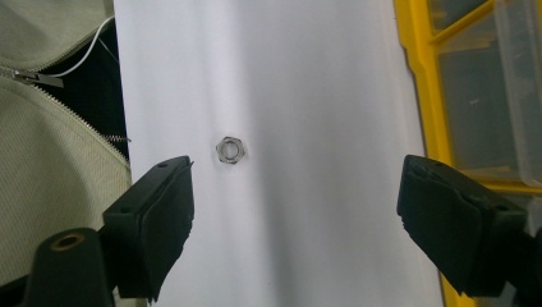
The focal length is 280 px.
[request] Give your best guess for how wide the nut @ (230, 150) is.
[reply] It's about 2.3 cm across.
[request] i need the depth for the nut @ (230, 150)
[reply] It's about 23.4 cm away.
